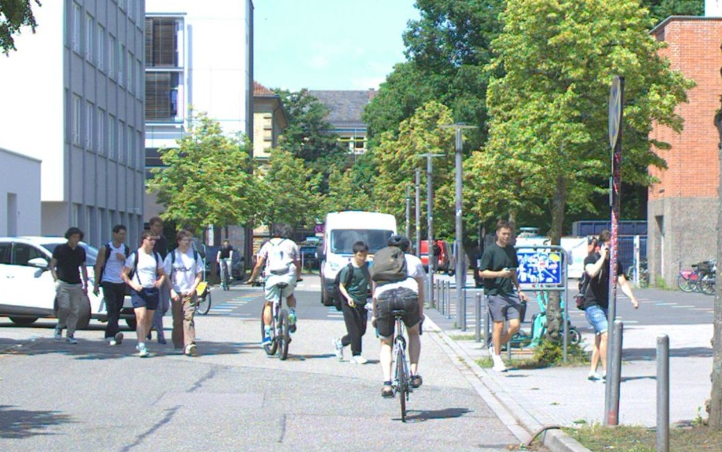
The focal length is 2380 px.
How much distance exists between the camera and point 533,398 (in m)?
25.2

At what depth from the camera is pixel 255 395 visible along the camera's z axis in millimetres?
24835

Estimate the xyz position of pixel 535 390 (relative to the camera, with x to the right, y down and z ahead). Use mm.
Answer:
(1940, 1817, 26522)

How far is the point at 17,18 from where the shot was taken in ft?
106

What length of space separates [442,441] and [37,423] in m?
3.58

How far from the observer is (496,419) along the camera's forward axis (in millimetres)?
22350

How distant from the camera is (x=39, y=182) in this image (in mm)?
79608

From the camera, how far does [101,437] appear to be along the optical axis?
1938 centimetres

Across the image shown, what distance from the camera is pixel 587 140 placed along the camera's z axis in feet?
104

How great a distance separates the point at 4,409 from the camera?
73.3 feet

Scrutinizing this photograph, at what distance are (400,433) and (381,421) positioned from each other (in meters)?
1.14

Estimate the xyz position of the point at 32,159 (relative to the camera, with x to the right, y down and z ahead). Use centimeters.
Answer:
(-1066, -216, 7753)

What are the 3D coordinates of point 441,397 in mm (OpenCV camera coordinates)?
(851, 1809, 25271)

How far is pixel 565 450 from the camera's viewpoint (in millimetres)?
18934
